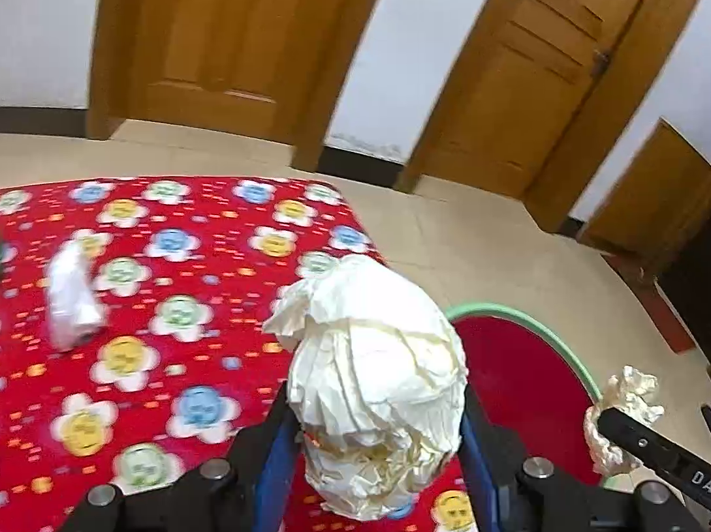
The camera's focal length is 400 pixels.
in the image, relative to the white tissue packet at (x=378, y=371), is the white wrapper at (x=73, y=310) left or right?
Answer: Left
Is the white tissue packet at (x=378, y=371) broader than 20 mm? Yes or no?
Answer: Yes
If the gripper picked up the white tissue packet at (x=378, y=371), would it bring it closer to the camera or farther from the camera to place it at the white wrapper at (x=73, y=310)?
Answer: Farther
